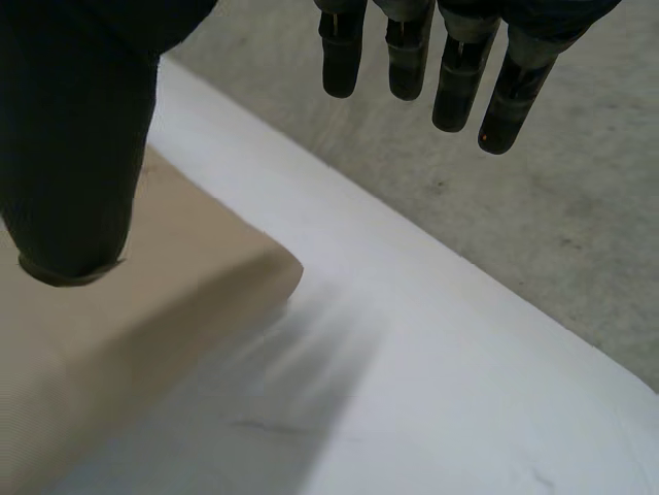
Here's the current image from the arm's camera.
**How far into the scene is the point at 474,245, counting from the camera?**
about 64.7 cm

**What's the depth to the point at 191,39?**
about 74.8 cm

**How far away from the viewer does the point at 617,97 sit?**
about 52.8 cm

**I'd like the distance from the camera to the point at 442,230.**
about 66.0 cm

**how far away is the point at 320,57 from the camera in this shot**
about 66.5 cm

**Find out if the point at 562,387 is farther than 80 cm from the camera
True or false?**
false

